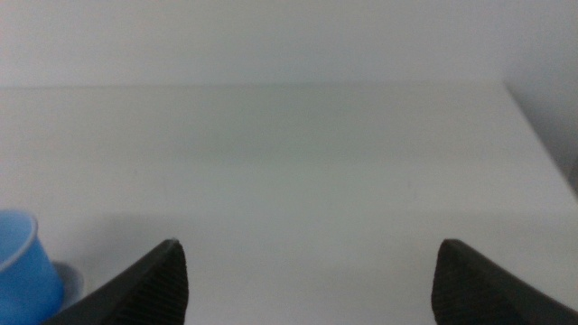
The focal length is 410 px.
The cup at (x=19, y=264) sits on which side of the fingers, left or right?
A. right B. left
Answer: B.
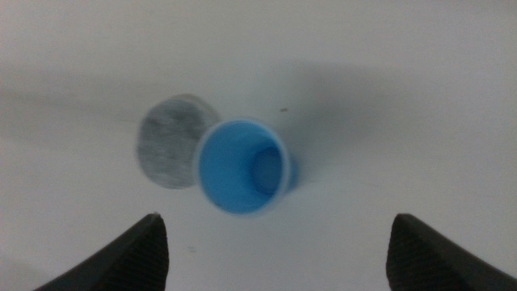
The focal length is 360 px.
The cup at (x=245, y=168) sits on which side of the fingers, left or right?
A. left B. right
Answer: A.
